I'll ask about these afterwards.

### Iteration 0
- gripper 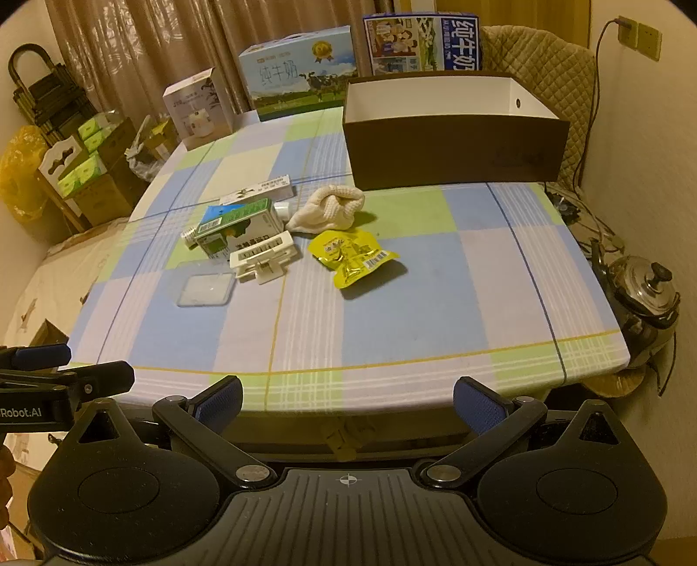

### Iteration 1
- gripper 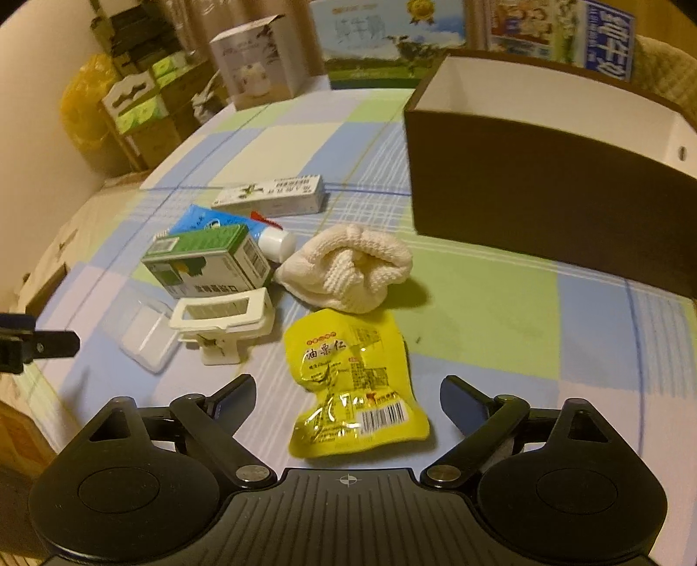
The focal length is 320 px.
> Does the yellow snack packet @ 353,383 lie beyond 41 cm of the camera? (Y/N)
N
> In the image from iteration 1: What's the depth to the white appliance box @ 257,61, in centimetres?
49.2
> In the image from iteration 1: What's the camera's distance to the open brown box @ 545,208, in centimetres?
20.5
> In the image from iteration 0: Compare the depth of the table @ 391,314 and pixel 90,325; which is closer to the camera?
table @ 391,314
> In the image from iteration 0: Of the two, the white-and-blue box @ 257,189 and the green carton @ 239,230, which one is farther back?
white-and-blue box
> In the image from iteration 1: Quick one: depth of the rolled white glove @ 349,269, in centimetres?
20.6
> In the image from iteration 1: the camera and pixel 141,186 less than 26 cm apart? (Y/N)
N
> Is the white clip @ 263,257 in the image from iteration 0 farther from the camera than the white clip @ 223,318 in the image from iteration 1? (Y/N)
Y
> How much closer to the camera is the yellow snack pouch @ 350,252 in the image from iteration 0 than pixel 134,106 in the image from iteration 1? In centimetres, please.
60.0
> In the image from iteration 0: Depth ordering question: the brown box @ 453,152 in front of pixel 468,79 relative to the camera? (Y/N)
Y
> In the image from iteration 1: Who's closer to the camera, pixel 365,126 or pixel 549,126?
pixel 549,126
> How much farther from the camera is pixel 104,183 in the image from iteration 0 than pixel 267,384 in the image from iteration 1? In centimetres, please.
79.4
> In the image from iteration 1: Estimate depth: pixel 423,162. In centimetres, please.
22.1
